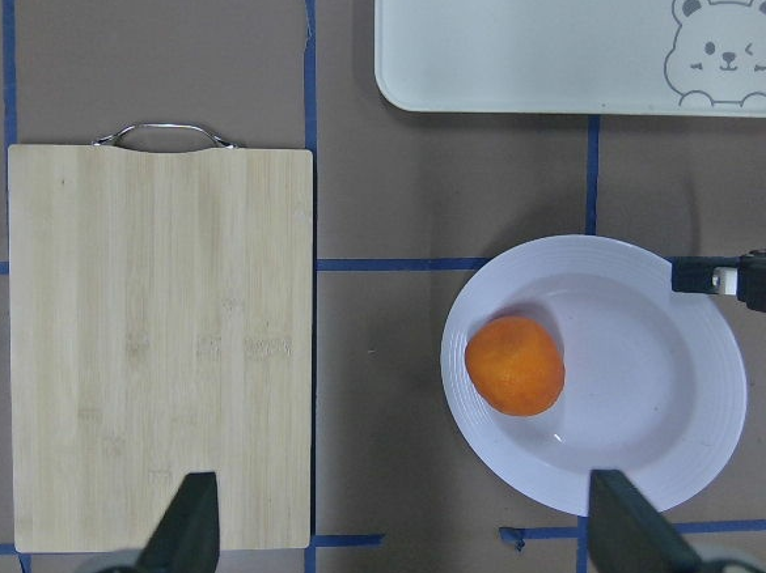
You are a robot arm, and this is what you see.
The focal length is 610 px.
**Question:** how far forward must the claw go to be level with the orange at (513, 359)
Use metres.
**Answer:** 0.319 m

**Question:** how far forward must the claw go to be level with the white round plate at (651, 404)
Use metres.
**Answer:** 0.357 m

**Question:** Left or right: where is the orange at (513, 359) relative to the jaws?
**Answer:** right

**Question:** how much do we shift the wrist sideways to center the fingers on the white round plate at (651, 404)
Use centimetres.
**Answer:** right 24.9 cm

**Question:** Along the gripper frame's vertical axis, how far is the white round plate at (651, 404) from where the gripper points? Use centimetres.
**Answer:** down 9.9 cm

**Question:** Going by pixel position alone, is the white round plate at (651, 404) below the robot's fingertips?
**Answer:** no

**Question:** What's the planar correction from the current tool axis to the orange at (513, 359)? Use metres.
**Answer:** right 0.117 m; down 0.048 m

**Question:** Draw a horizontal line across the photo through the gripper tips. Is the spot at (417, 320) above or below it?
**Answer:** above

